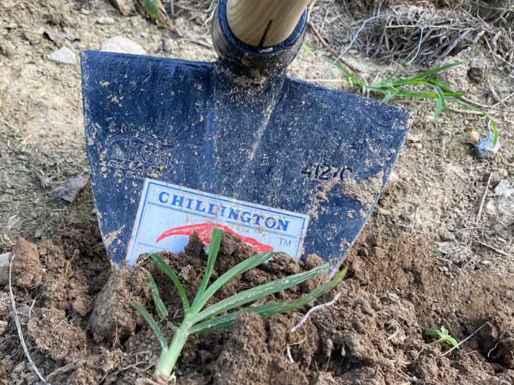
Input: Which one is more in the foreground, the small green sprout @ (x=223, y=307) or the metal shovel blade @ (x=231, y=157)?
Output: small green sprout
Input: Next: the chillington sticker @ (x=208, y=215) or the green leaf blade @ (x=266, y=308), which is closer to the camera?
Output: green leaf blade
Input: Is the twig @ (x=22, y=338) less than 100 millimeters away from where the picture was taken? Answer yes or no.
Output: no
Input: the depth at the point at (x=22, y=77), in millimetres? Just the number.
Output: 507
Input: What's the distance from my viewpoint to the point at (x=23, y=124), in millimetres? Just the number.
Output: 480
Input: From the green leaf blade @ (x=266, y=308), how far is the chillington sticker @ (x=208, y=215), in millimetres? Just the number.
Output: 96
